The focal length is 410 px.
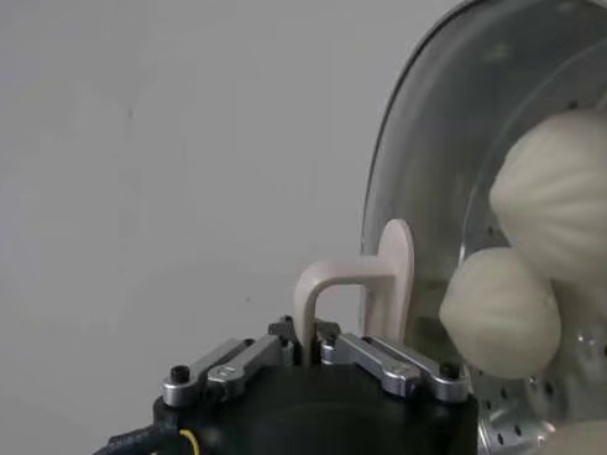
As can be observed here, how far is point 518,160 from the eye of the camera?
0.187m

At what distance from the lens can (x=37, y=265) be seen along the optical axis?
476mm

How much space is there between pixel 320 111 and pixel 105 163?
0.264 m

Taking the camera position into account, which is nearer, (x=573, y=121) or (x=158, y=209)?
(x=573, y=121)

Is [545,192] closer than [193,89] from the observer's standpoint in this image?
Yes

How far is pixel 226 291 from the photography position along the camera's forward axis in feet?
1.654

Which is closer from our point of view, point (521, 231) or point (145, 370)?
point (521, 231)

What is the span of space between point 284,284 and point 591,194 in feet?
1.260

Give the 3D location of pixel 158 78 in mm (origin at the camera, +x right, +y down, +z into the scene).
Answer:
(-168, -173, 463)

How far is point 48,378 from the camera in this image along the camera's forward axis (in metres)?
0.494

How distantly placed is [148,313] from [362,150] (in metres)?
0.334

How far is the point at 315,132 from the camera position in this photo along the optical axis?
492 millimetres

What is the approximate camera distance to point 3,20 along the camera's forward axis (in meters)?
0.439

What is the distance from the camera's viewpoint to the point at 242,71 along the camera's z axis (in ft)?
1.552

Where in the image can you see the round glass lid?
[401, 148]

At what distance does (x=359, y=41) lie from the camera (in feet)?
1.591

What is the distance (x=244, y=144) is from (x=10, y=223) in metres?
0.298

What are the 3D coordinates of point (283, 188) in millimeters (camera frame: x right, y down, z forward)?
(-25, -47, 496)
